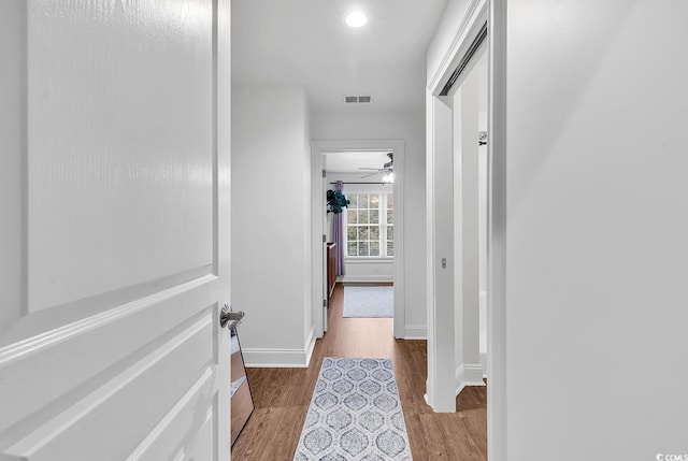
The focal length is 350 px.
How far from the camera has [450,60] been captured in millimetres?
1853

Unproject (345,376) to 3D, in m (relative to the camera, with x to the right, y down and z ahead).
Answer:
(0.01, 1.17, 2.78)

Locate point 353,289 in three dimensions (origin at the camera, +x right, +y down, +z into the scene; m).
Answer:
(0.18, 1.16, 6.80)

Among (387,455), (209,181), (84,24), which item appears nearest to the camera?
(84,24)

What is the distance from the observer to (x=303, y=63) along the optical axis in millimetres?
2646

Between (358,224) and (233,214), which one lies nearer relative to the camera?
(233,214)

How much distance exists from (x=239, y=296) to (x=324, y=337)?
1165 millimetres

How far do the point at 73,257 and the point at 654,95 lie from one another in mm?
915

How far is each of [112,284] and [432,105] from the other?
2224 mm

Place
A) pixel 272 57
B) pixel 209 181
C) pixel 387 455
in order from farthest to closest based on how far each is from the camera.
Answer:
pixel 272 57, pixel 387 455, pixel 209 181

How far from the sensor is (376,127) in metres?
3.67

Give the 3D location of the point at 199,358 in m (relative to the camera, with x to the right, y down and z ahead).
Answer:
(-0.35, 0.31, 0.83)

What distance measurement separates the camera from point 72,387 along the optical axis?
43 cm

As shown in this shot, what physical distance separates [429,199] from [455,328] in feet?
2.97

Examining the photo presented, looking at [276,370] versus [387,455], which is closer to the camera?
[387,455]

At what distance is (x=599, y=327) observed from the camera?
71cm

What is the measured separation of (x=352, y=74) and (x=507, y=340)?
2410 millimetres

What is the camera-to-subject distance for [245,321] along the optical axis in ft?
9.96

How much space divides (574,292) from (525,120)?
0.51 m

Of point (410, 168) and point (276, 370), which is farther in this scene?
point (410, 168)

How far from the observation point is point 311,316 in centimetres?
354

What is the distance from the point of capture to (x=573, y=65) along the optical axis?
0.79 metres

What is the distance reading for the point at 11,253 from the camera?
0.36 metres
